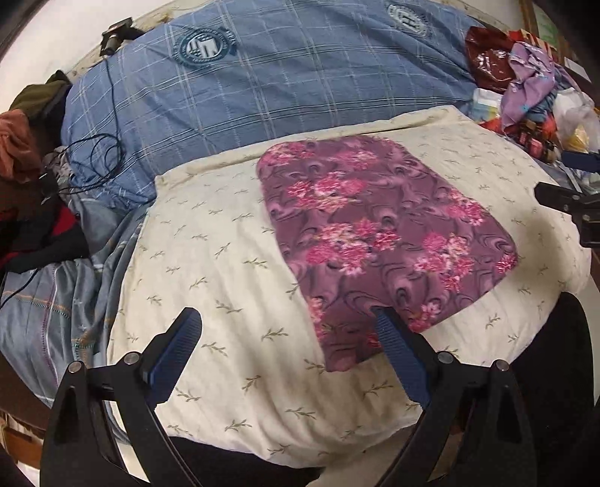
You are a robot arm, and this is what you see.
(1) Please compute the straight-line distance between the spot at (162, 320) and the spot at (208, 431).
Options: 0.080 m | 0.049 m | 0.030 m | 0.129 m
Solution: 0.129 m
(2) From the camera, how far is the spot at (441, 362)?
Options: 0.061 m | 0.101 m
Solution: 0.061 m
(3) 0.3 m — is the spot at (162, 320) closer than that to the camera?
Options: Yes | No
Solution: Yes
